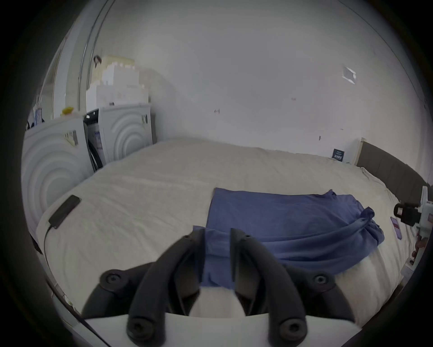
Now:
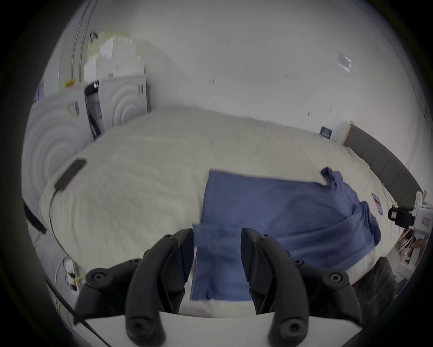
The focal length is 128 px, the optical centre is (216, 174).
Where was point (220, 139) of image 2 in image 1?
[225, 182]
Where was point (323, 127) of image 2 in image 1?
[335, 150]
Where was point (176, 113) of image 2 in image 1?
[180, 146]
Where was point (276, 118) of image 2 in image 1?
[286, 147]
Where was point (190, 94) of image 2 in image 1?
[195, 125]
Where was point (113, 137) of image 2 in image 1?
[110, 173]
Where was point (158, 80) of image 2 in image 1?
[163, 110]
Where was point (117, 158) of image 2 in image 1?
[109, 202]
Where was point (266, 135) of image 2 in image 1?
[277, 171]
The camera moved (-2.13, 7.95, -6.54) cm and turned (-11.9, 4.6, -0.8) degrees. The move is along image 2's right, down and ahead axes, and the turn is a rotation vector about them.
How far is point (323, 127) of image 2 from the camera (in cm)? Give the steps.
In image 1: (335, 150)
Lens distortion: too large to triangulate
Estimated depth ≈ 101.1 cm
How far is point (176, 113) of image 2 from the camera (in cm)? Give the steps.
In image 1: (180, 146)
Lens distortion: too large to triangulate
Estimated depth ≈ 82.2 cm
